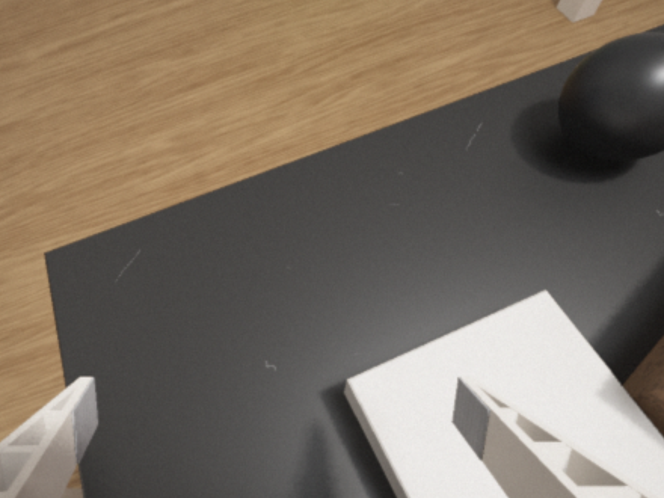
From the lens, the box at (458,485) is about 0.172 meters away.
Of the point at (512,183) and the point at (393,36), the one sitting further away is the point at (393,36).
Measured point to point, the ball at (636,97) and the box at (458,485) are 0.177 meters apart.
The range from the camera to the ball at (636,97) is 0.228 meters.
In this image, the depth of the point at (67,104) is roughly 1.430 meters.
